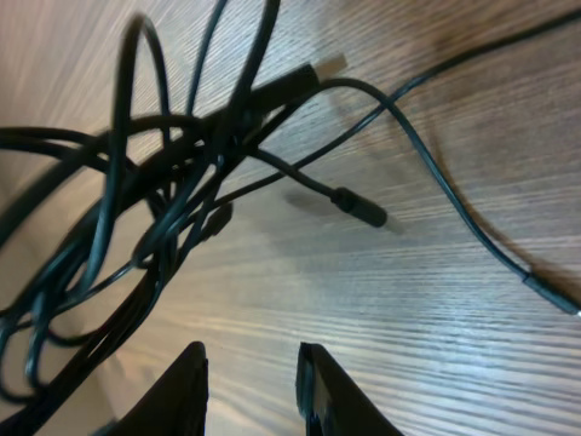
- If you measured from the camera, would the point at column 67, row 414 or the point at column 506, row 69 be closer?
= point at column 506, row 69
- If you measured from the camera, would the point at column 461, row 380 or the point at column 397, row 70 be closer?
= point at column 397, row 70
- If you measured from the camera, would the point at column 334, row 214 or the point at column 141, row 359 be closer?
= point at column 334, row 214
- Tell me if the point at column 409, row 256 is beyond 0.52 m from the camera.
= nope
